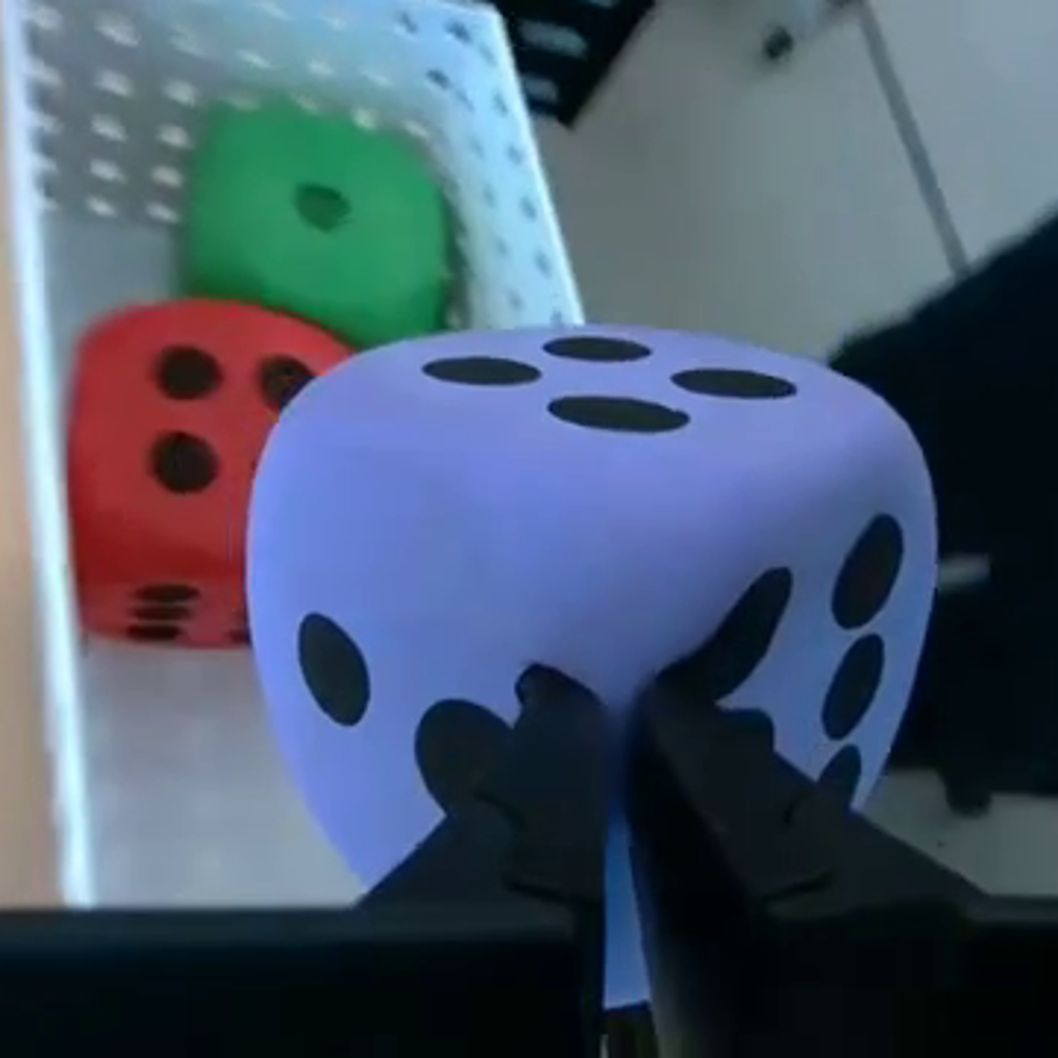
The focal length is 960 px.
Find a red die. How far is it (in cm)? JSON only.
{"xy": [192, 365], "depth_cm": 25.2}
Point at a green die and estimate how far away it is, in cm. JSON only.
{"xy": [315, 224], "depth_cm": 29.0}
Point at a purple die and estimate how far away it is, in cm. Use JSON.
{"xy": [609, 501], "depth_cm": 9.6}
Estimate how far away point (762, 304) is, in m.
1.815
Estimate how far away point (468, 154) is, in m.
0.317
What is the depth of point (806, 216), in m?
1.979
